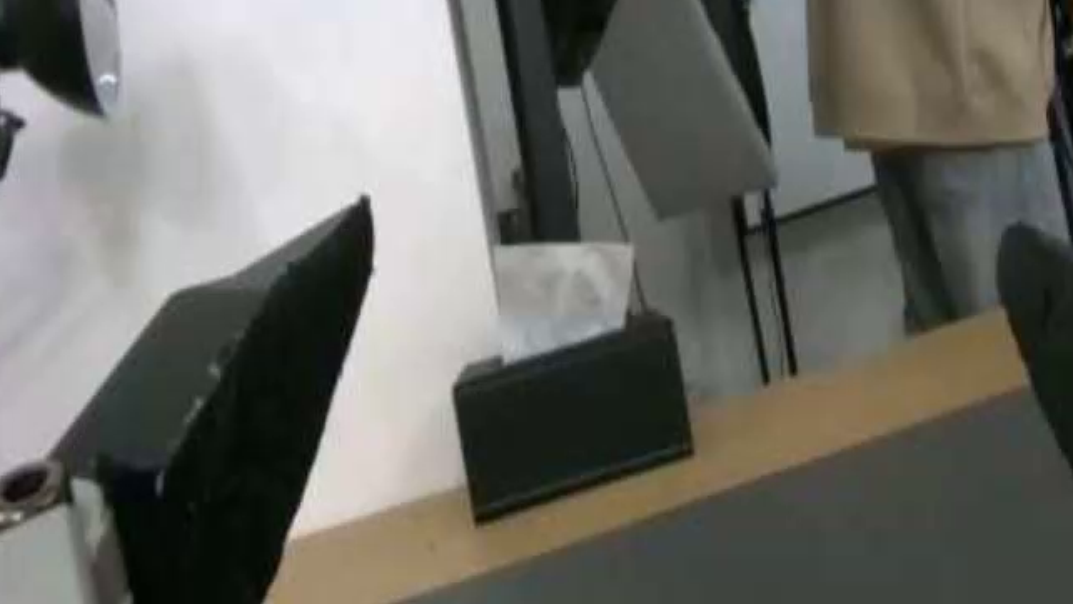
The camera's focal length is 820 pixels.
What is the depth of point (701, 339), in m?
3.286
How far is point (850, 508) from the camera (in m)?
0.508
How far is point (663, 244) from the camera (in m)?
3.273
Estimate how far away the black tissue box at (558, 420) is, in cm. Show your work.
Physical span ≈ 19.4 cm
Endpoints: (463, 448), (682, 384)
Apparent span = sqrt((682 - 463)^2 + (448 - 384)^2) = 228 px
Depth = focal length * physical span / apparent span = 820 * 19.4 / 228 = 69.8 cm
